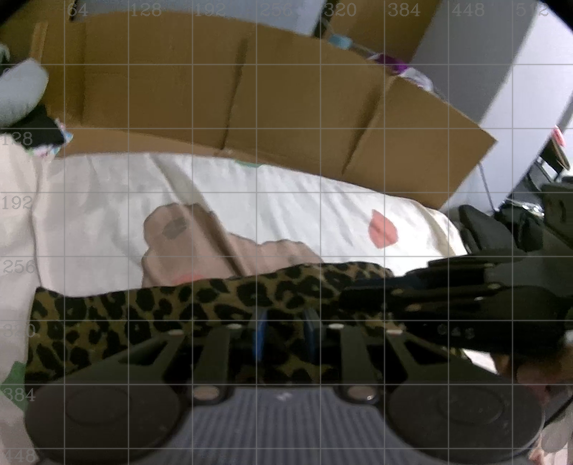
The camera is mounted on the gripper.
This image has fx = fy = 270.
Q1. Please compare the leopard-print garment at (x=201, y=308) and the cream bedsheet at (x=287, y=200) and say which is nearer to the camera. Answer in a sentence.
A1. Weighing the leopard-print garment at (x=201, y=308) against the cream bedsheet at (x=287, y=200) for camera distance, the nearer is the leopard-print garment.

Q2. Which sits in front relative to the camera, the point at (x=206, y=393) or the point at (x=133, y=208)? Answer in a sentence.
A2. Between the point at (x=206, y=393) and the point at (x=133, y=208), the one closer to the camera is the point at (x=206, y=393).

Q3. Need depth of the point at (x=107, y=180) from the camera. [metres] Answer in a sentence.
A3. The point at (x=107, y=180) lies at roughly 0.256 meters from the camera.

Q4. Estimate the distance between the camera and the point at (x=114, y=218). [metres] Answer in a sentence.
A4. The point at (x=114, y=218) sits 0.230 meters from the camera.

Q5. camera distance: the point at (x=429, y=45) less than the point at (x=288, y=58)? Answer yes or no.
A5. No

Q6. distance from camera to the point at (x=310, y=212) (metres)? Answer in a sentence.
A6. Judging by eye, the point at (x=310, y=212) is 0.333 meters from the camera.

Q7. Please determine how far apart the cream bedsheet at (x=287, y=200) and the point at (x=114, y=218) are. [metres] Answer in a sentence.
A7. Going straight from the cream bedsheet at (x=287, y=200) to the point at (x=114, y=218) covers 0.207 meters.

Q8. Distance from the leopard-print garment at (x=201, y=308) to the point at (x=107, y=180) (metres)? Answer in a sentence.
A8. The distance from the point at (x=107, y=180) to the leopard-print garment at (x=201, y=308) is 0.211 meters.

